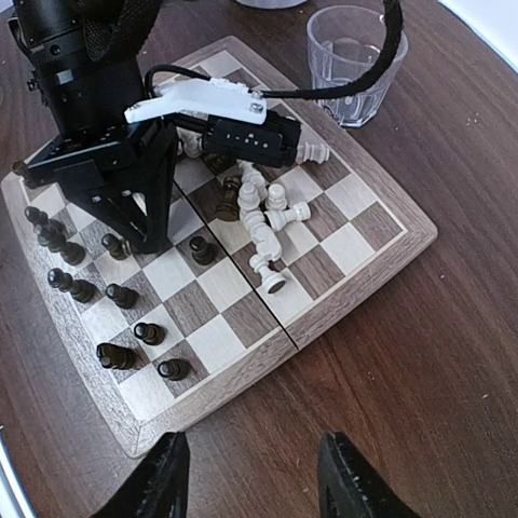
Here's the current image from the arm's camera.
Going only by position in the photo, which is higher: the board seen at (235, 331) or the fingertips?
the board seen at (235, 331)
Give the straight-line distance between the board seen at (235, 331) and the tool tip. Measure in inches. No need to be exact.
6 inches
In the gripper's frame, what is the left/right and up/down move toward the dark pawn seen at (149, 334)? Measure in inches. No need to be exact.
left 3 inches, then down 2 inches
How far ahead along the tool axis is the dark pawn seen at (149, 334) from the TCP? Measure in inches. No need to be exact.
5 inches
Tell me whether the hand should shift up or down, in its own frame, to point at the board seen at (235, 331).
down
